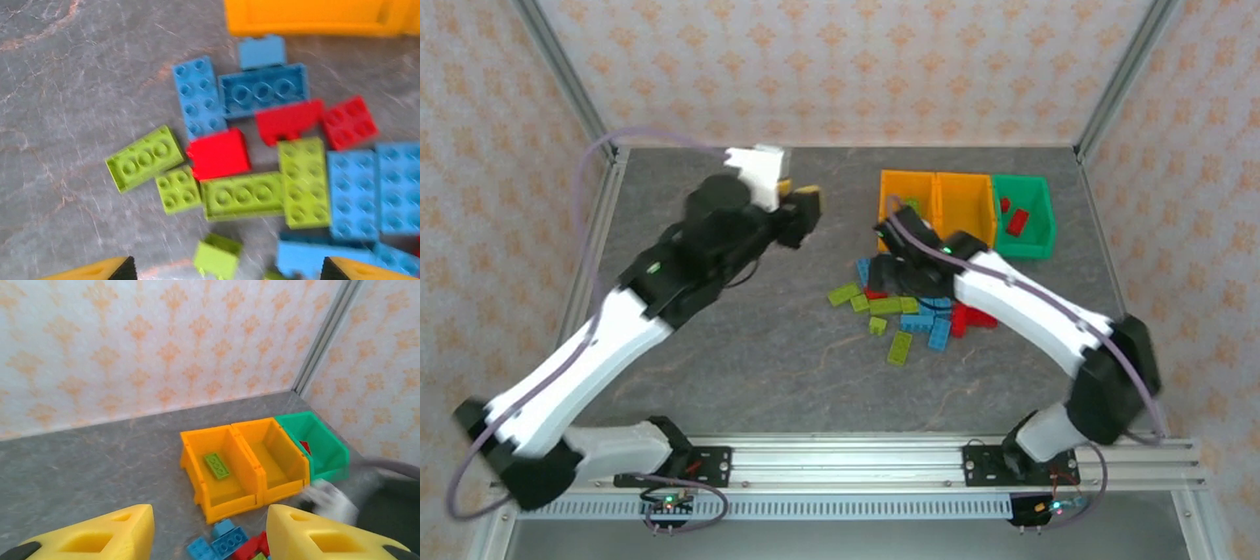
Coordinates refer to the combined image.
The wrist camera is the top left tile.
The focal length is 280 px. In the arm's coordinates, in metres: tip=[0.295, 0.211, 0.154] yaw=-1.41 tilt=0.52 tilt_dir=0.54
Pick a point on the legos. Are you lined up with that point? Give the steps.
Legos: at (280, 179)
Going straight down, the gripper lands at: (261, 214)
Gap right in the picture ~ 0.016 m
Gap up in the picture ~ 0.028 m
Picture right, in the arm's axes = (cos(yaw), sin(yaw)) = (cos(-1.41), sin(-1.41)) = (0.160, -0.987)
Picture up, in the arm's axes = (-sin(yaw), cos(yaw)) = (0.987, 0.160)
Move = gap right * picture right + gap up * picture up = 0.016 * (0.160, -0.987) + 0.028 * (0.987, 0.160) = (0.030, -0.011) m
Target = tip + move = (0.295, 0.211) + (0.030, -0.011) = (0.325, 0.200) m
Length of the move = sqrt(0.030**2 + (-0.011)**2) = 0.032 m
Lined up (within 0.02 m)? 0.032 >= 0.02, so no
